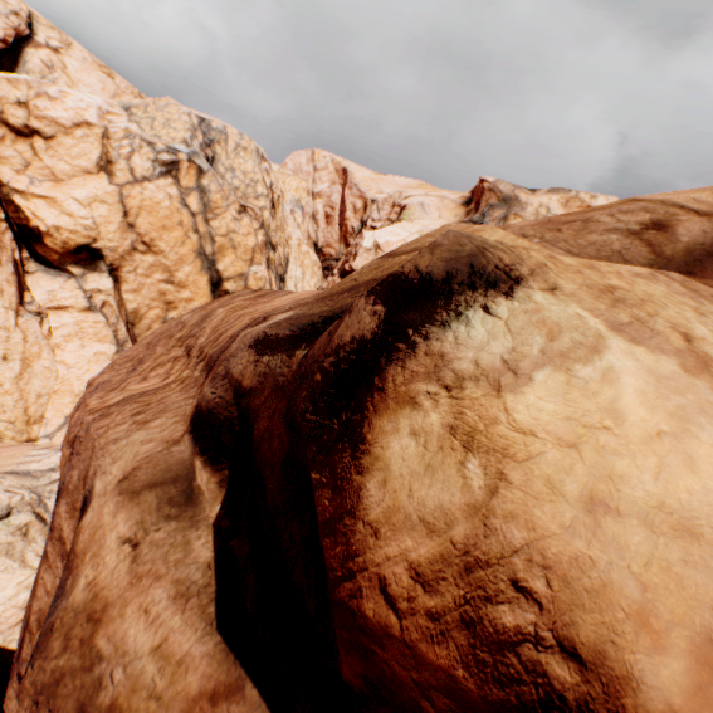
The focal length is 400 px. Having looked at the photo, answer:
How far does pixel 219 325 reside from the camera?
670cm

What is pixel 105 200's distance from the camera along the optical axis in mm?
23117

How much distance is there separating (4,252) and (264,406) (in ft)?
78.6

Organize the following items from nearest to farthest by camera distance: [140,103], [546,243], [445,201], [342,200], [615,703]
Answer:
[615,703], [546,243], [140,103], [445,201], [342,200]

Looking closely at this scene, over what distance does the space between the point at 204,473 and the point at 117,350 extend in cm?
2145

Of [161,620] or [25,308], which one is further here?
[25,308]

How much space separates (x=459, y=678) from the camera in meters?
1.05

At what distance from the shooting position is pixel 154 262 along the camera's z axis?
84.5 feet

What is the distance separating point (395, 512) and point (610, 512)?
648 mm

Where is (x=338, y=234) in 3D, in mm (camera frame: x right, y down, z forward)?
(-1892, -13389, 44321)

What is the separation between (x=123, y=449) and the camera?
521cm

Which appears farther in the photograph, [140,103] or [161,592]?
[140,103]

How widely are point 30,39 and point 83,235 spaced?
1243cm

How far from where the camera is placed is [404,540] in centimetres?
132

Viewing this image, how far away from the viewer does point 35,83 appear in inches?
845

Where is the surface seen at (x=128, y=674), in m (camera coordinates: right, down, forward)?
(-1.66, 2.32, 2.94)

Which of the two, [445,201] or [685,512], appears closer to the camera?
[685,512]

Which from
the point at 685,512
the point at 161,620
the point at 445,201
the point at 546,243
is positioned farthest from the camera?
the point at 445,201

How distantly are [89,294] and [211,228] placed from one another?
9.08m

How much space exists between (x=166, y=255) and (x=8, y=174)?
8.21 meters

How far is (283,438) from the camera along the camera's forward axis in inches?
114

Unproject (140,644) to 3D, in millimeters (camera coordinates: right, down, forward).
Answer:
(-1641, 2189, 3061)

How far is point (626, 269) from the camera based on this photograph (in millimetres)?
2347
